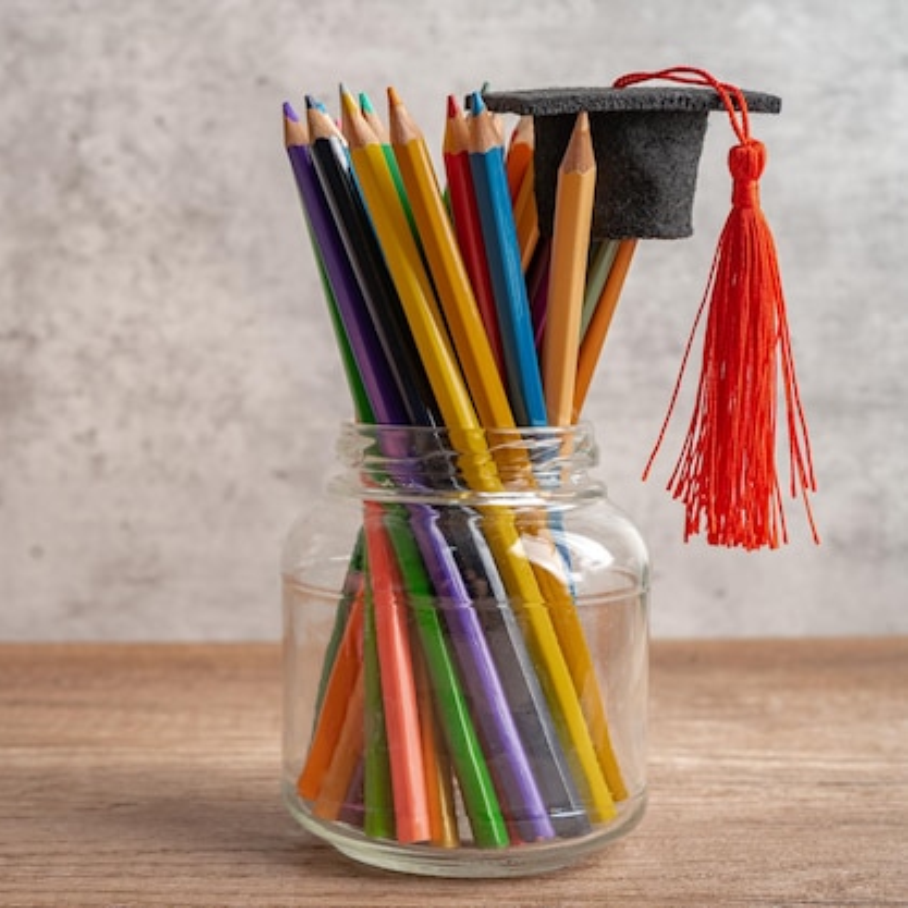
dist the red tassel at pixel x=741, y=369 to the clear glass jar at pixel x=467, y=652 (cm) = 9
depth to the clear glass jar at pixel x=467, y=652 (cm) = 54
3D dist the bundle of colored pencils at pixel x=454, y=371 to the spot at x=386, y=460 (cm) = 3
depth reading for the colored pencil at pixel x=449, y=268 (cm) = 54
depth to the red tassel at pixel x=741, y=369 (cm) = 54
